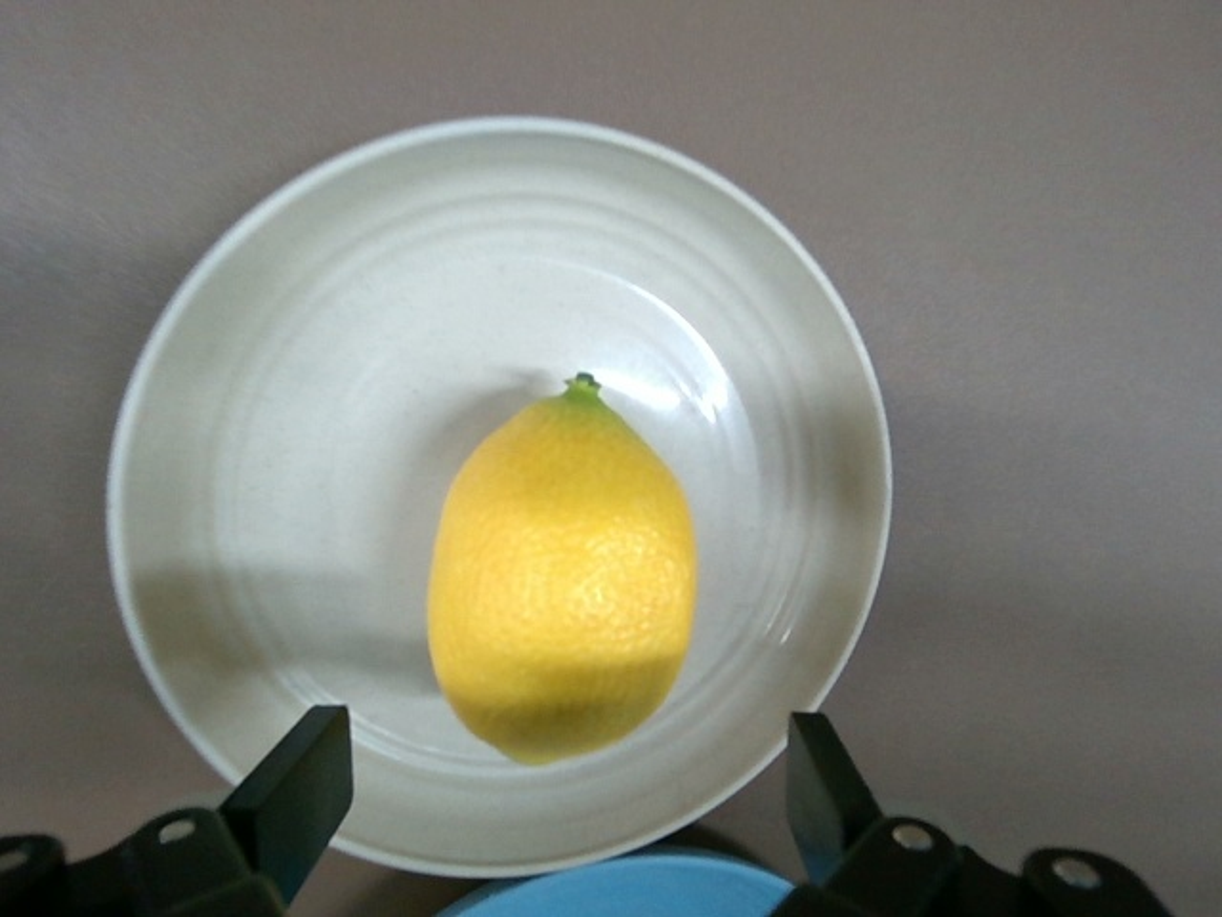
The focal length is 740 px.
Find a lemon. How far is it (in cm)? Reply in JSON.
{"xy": [562, 574], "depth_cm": 15.5}
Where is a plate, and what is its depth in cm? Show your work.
Pixel: (287, 478)
Opposite edges: (175, 296), (825, 692)
Size in the image = sqrt((825 - 175)**2 + (692 - 296)**2) = 761 px
Actual size ~ 20.0 cm
Depth = focal length * actual size / size in the image = 740 * 20.0 / 761 = 19.4 cm
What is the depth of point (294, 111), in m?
0.181
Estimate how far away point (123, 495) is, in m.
0.163
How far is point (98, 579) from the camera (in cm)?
19.1
